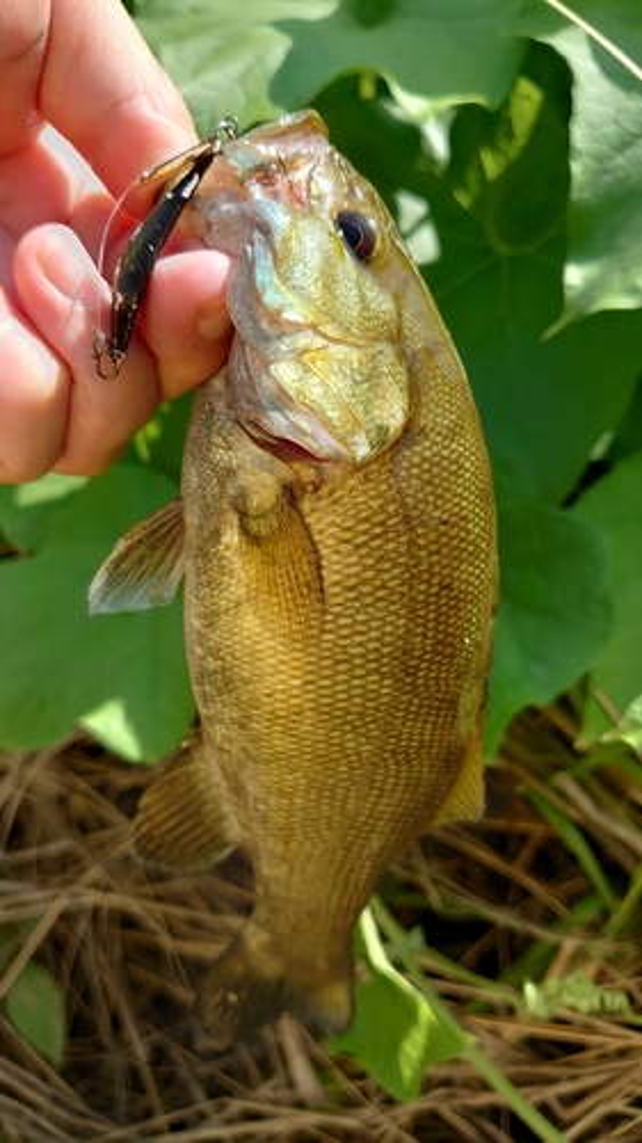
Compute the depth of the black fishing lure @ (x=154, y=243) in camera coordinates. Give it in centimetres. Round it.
approx. 30 cm
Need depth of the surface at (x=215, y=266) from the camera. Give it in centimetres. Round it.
approx. 32 cm
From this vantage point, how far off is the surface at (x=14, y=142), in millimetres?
approx. 368 mm
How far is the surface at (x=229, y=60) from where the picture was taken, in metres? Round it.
approx. 0.38 m
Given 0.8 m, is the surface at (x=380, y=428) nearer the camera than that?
yes
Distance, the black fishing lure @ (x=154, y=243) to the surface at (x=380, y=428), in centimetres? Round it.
approx. 6 cm
